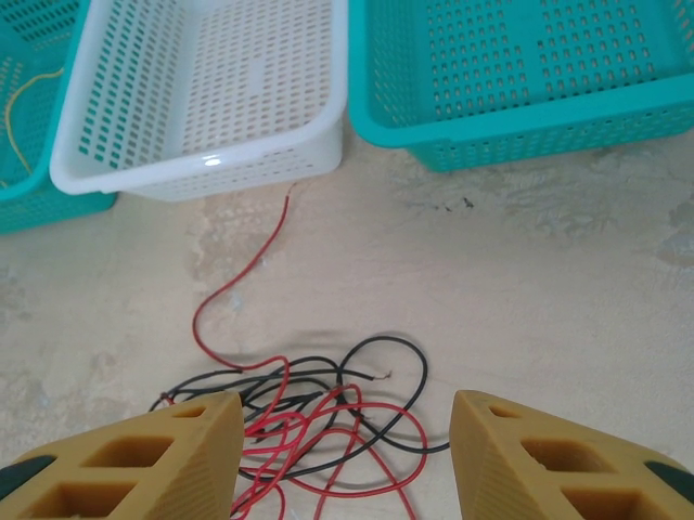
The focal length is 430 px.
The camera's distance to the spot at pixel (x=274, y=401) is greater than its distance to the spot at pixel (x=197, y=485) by 0.244 metres.
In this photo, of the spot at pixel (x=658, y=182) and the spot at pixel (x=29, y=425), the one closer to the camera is the spot at pixel (x=658, y=182).
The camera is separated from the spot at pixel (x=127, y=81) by 0.431 metres.
